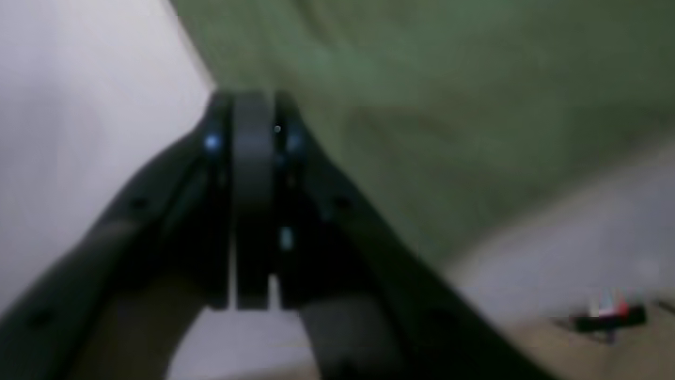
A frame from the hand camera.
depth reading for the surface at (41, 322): 6 cm
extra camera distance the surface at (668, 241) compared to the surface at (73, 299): 12 cm
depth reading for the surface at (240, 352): 20 cm
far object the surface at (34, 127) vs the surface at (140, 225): the surface at (34, 127)
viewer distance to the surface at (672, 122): 17 cm
